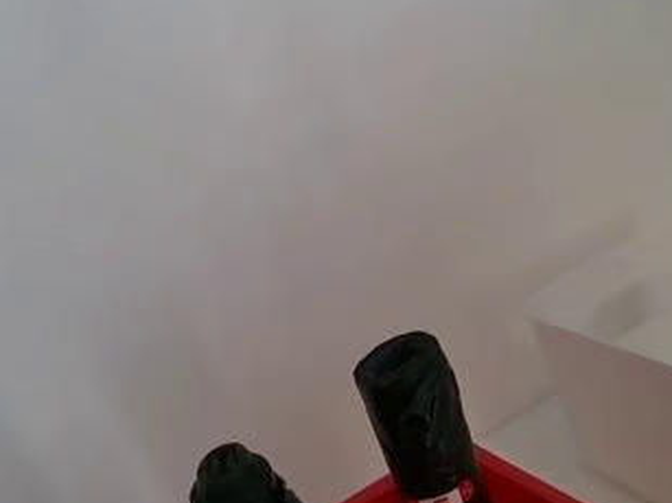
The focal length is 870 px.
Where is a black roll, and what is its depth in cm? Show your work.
Location: (406, 379)
Endpoints: (404, 496), (477, 468)
Size in pixels = √((477 - 404)² + (496 - 468)²) = 78 px
Real size ≈ 3.8 cm
Depth = focal length · real size / size in pixels = 870 · 3.8 / 78 = 42.4 cm
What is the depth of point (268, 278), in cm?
53.1
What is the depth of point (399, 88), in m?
0.55
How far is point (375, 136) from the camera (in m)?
0.55
